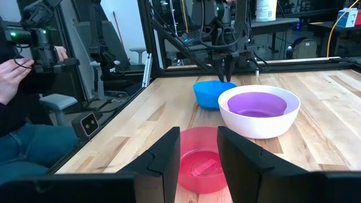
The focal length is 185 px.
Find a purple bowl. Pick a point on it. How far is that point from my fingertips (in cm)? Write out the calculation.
Where the fingertips would meet: pixel (200, 134), depth ≈ 10.9 cm
Purple bowl: pixel (257, 105), depth ≈ 44.3 cm
Forward = object depth − fingertip depth = 44.3 − 10.9 = 33.4 cm
Right of the fingertips ≈ 16.9 cm
Down from the fingertips ≈ -1.1 cm
Straight-line distance = √(forward² + right² + down²) = √(33.4² + 16.9² + (-1.1)²) = 37.4 cm
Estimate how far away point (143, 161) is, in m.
0.065
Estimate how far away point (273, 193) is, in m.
0.052
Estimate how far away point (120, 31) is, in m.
3.420
